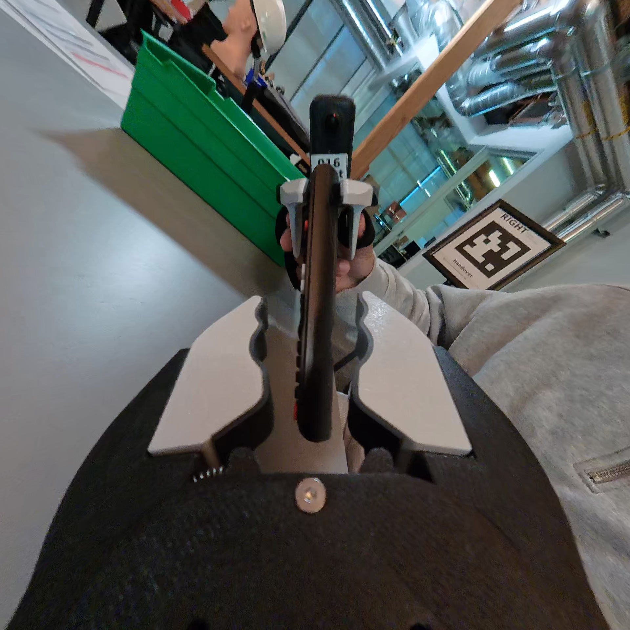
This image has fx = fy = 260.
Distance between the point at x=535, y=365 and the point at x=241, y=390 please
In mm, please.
370 millimetres.

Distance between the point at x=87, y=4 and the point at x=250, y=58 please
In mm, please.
1618 millimetres.

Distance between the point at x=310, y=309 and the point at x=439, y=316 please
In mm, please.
383 millimetres.

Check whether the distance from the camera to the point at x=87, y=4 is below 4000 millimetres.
Yes.

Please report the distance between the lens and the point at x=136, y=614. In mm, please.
38 millimetres.

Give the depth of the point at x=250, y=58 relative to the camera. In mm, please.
1568 millimetres.

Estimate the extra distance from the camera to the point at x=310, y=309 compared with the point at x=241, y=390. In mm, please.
61 millimetres.

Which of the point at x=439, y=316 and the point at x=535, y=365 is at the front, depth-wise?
The point at x=535, y=365.

